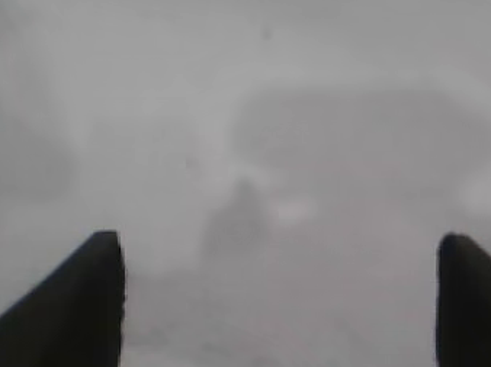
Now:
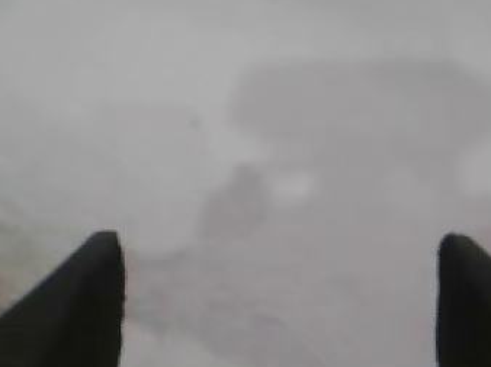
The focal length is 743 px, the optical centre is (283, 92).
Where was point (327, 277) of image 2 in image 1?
[324, 297]
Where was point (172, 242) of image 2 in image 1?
[167, 263]
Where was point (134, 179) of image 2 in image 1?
[129, 199]
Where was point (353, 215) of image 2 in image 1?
[350, 234]
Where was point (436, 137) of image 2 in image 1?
[433, 154]
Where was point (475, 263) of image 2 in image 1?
on the gripper
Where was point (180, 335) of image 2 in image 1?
[176, 358]
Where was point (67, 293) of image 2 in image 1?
on the gripper
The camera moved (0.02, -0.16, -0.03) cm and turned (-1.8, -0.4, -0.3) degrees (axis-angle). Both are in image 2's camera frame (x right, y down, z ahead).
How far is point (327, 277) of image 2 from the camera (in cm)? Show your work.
In image 1: (324, 297)
Lens distortion: small
Corrected for the turn = (324, 297) rotated by (1.8, 0.4, 0.3) degrees = (328, 272)
Shift in y = 272 − 277 = -5 px, too small to triangulate
Depth by eye ≈ 23.3 cm
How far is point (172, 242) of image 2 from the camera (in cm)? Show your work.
In image 1: (167, 263)
Lens distortion: small
Corrected for the turn = (167, 263) rotated by (1.8, 0.4, 0.3) degrees = (172, 238)
Shift in y = 238 − 242 = -4 px, too small to triangulate
Depth by eye ≈ 24.0 cm
